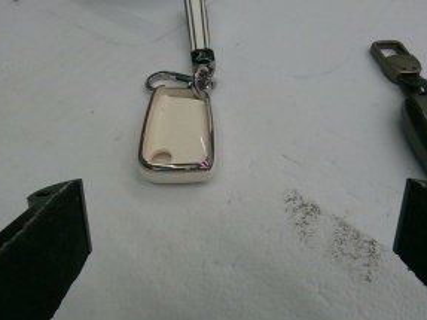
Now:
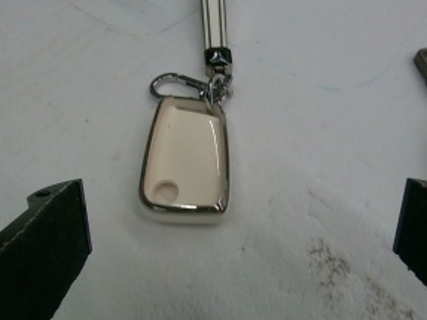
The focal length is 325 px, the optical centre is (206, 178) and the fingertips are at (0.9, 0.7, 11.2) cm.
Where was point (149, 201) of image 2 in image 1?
[148, 163]
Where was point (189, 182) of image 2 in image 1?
[181, 150]
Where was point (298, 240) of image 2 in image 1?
[275, 192]
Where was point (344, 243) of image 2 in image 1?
[315, 192]
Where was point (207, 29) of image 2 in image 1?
[192, 36]
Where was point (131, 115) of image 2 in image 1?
[130, 105]
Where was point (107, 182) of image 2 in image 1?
[111, 157]
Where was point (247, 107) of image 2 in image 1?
[229, 95]
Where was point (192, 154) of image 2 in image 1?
[183, 128]
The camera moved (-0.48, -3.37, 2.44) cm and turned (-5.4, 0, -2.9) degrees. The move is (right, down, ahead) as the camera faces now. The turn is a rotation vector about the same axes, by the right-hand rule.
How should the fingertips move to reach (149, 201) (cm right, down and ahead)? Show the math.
Match in image 1: (148, 163)
Lens distortion: small
Corrected for the turn = (148, 163) rotated by (5.4, 0, 2.9) degrees = (149, 129)
Disparity in y = 129 - 201 = -72 px
Pixels from centre = 129 - 178 = -49 px
Depth = (focal length * move down - pixels from centre * move ahead) / disparity = (325 * (-3.37) - (-49) * 2.44) / (-72) = (-1095.25 - (-119.56)) / (-72) = -975.69 / (-72) = 13.6 cm
Right of the camera = (x - centre x) * depth / focal length = (149 - 206) * 13.6 / 325 = -2.4 cm
Down from the camera = (y - centre y) * depth / focal length = (201 - 178) * 13.6 / 325 = 1.0 cm
Offset = (right, down, depth) - fingertips = (-2.4, 1.0, 13.6) - (0.9, 0.7, 11.2) = (-3.3, 0.3, 2.4) cm
Would closing now pinch that exact spot? no
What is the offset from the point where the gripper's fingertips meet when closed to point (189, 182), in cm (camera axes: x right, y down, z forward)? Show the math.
Match in image 1: (181, 150)
Lens distortion: small
Corrected for the turn = (181, 150) rotated by (5.4, 0, 2.9) degrees = (183, 118)
Disparity in y = 118 - 182 = -64 px
Pixels from centre = 118 - 178 = -60 px
Depth = (focal length * move down - pixels from centre * move ahead) / disparity = (325 * (-3.37) - (-60) * 2.44) / (-64) = (-1095.25 - (-146.4)) / (-64) = -948.85 / (-64) = 14.8 cm
Right of the camera = (x - centre x) * depth / focal length = (189 - 206) * 14.8 / 325 = -0.8 cm
Down from the camera = (y - centre y) * depth / focal length = (182 - 178) * 14.8 / 325 = 0.2 cm
Offset = (right, down, depth) - fingertips = (-0.8, 0.2, 14.8) - (0.9, 0.7, 11.2) = (-1.7, -0.5, 3.6) cm
Would closing now pinch that exact spot? no
